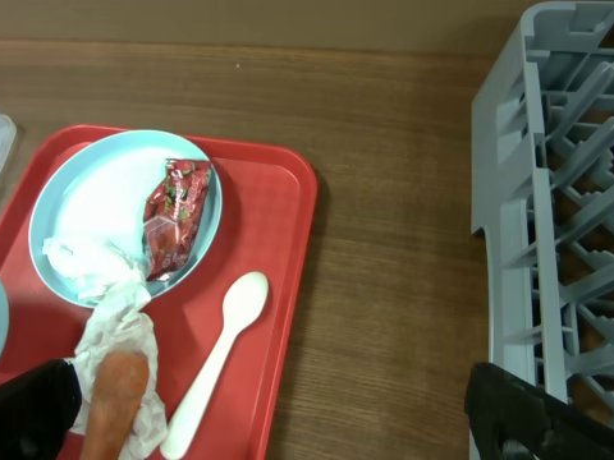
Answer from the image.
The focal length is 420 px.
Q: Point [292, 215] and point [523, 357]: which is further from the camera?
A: Point [292, 215]
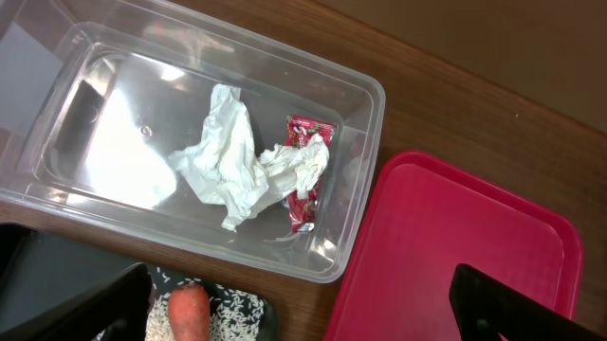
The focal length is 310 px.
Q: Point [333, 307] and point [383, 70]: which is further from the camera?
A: Point [383, 70]
